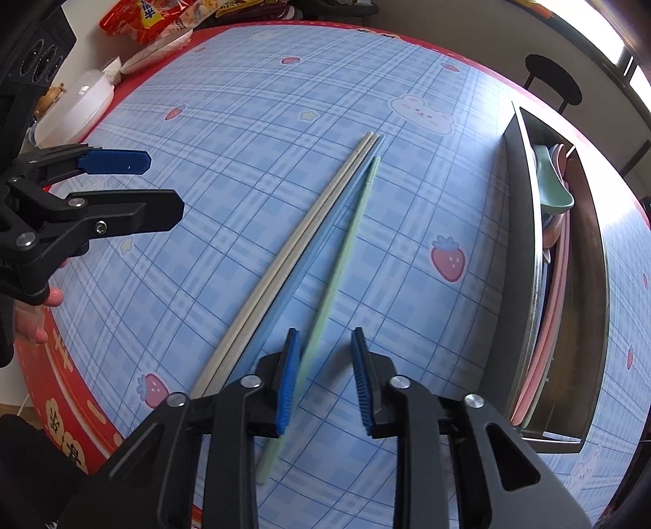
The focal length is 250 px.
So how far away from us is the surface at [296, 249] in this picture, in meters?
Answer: It's about 0.147 meters away.
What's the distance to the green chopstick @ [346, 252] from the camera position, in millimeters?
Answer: Around 148 millimeters.
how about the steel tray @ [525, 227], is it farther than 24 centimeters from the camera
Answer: no
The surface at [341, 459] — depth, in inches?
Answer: 4.3 inches from the camera.
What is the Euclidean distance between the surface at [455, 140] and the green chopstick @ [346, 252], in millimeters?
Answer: It's about 151 millimeters.
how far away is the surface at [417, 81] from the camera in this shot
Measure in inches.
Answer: The camera is 8.5 inches from the surface at [417, 81].
